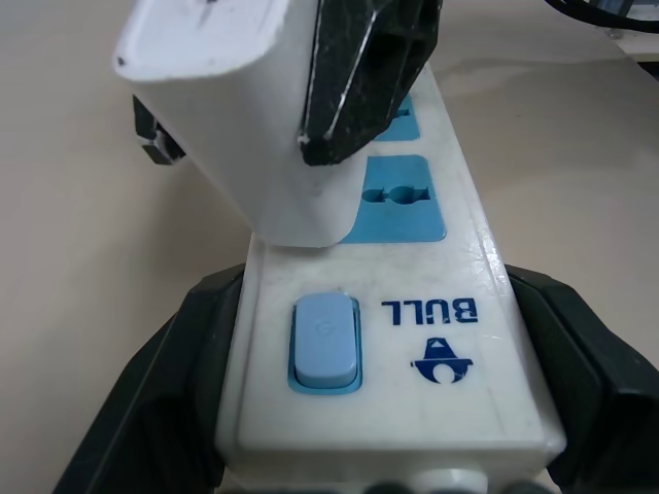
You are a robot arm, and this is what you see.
Q1. What depth would a depth sensor at the camera report for the power strip at (396, 350), in millimetres? No need to be exact. Just the number.
A1. 72

Q2. What depth would a depth sensor at the camera report for the blue switch at (324, 342), in millimetres? No need to be exact. Just the number.
A2. 70

Q3. What depth would a depth sensor at the camera report for the charger at (257, 124), in millimetres? No need to be exact. Just the number.
A3. 53

Q4. What depth would a depth sensor at the camera report for the spot at pixel (444, 226), in millimetres? No need to be exact. Just the number.
A4. 92

Q5. What depth would a depth sensor at the camera report for the spot at pixel (330, 171), in millimetres? No need to be exact. Just the number.
A5. 70

